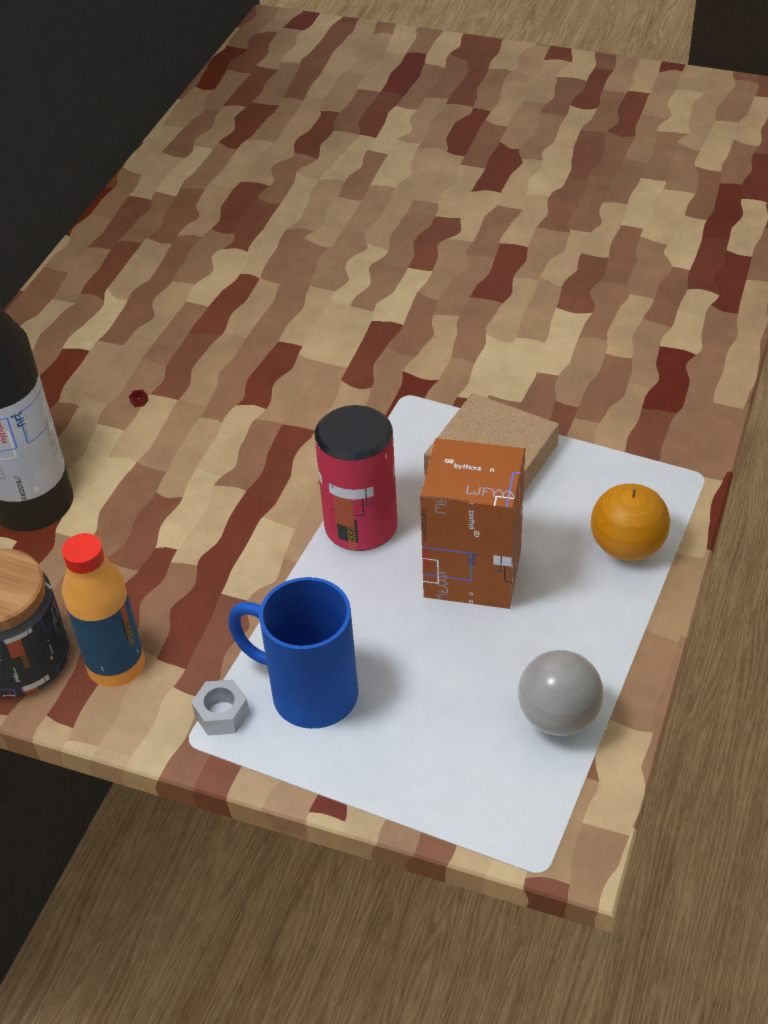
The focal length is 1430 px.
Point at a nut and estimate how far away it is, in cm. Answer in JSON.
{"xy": [219, 695], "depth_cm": 115.9}
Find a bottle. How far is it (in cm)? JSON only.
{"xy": [100, 613], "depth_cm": 111.4}
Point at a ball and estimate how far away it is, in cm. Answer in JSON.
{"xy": [560, 692], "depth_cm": 108.5}
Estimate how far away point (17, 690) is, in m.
1.168
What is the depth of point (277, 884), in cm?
196.4
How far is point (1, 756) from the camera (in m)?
1.744
